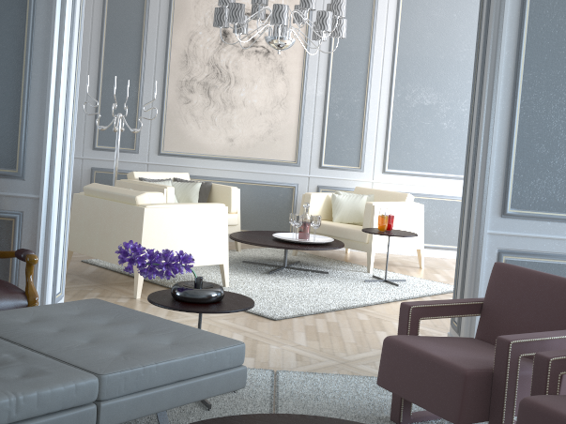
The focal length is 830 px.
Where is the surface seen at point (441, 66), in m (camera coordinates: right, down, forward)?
(1.46, -1.34, 7.53)

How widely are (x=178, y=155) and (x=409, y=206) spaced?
2.19 meters

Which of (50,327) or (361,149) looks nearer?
(50,327)

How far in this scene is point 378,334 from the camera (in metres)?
4.58

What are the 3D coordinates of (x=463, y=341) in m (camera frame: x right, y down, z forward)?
(0.67, 0.48, 3.10)

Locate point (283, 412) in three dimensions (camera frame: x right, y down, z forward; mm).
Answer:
(2, 755, 3189)

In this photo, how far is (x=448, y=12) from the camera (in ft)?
24.5

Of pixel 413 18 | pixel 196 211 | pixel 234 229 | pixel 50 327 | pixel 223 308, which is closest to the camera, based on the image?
pixel 50 327

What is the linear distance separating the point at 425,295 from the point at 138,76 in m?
3.41

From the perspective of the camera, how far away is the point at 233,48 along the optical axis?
7509 mm

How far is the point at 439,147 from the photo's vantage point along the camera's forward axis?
760 cm

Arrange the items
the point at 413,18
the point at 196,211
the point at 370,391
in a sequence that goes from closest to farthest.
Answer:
the point at 370,391 < the point at 196,211 < the point at 413,18

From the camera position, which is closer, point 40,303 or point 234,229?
point 40,303

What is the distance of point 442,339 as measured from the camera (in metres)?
3.09

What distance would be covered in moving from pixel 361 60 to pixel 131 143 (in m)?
2.22

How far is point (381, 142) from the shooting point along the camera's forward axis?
7.60 meters

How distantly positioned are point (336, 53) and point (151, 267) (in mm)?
4752

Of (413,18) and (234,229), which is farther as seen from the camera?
(413,18)

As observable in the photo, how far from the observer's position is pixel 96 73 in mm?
7530

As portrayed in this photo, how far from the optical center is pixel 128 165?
7.62m

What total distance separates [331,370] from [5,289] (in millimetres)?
1466

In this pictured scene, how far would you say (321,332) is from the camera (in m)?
4.53

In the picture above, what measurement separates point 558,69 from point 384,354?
70.2 inches
